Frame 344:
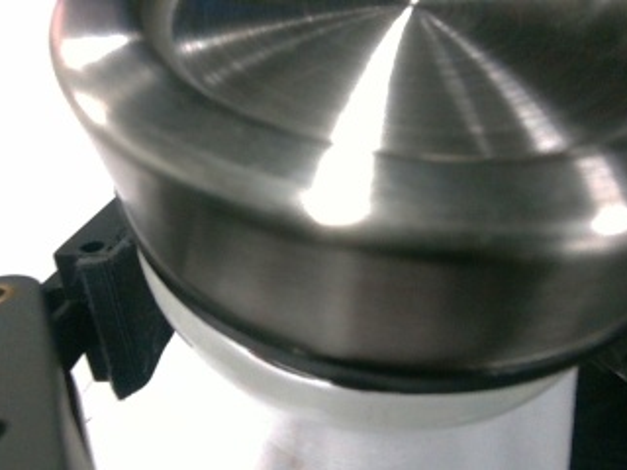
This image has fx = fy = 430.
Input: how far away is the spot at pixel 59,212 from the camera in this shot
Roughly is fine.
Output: 231 millimetres
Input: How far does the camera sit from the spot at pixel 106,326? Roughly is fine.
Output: 78 millimetres
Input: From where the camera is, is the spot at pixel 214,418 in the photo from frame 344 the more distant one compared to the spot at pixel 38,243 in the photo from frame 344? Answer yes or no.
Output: no
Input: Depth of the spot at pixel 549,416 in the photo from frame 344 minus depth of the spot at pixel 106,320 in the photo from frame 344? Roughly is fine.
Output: 102 millimetres
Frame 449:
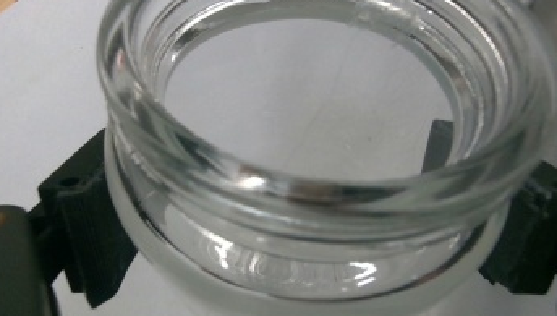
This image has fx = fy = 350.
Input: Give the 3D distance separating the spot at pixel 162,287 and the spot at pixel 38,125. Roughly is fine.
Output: 157 millimetres
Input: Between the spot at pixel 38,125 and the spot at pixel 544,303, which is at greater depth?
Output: the spot at pixel 38,125
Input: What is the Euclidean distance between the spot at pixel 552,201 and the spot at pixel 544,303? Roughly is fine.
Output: 165 millimetres
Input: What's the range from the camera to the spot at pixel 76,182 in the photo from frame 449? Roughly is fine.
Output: 73 millimetres
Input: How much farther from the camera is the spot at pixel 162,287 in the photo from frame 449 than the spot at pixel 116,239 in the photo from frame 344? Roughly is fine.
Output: 111 millimetres
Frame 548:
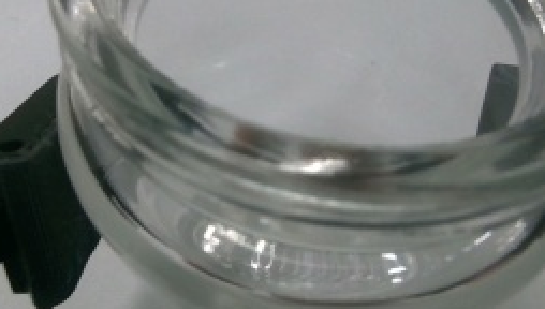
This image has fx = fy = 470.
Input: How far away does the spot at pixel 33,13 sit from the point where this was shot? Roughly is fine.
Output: 181 millimetres
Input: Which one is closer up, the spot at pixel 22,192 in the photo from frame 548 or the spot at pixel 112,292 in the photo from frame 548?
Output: the spot at pixel 22,192 in the photo from frame 548
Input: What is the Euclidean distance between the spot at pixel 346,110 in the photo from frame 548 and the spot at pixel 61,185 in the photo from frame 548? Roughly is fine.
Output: 104 millimetres
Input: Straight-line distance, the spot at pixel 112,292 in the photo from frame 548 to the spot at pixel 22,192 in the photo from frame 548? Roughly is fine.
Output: 66 millimetres
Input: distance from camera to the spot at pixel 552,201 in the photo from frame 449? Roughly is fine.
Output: 72 millimetres
